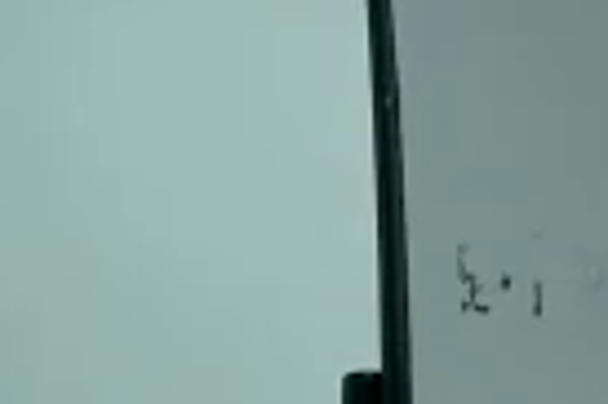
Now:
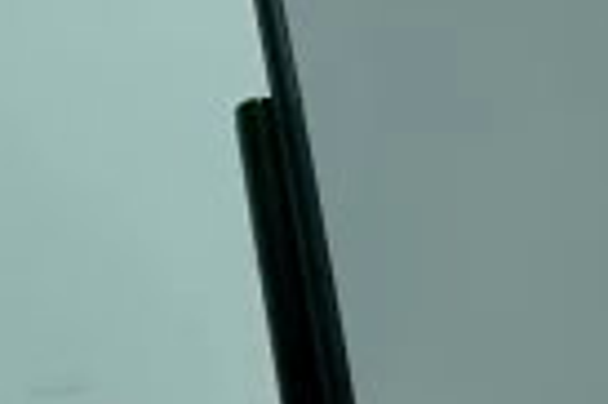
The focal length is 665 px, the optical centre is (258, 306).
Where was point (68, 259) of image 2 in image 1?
[153, 381]
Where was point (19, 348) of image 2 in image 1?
out of view
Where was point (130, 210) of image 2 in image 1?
[221, 342]
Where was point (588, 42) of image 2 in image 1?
out of view
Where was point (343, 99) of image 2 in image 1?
out of view
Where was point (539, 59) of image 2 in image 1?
out of view
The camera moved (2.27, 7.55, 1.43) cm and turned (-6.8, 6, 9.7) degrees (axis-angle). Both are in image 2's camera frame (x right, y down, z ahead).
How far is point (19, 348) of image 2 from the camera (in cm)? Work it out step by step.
Match in image 1: out of view, so can't triangulate
Depth ≈ 70.4 cm
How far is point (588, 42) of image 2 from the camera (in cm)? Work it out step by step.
Match in image 1: out of view, so can't triangulate
Depth ≈ 13.4 cm
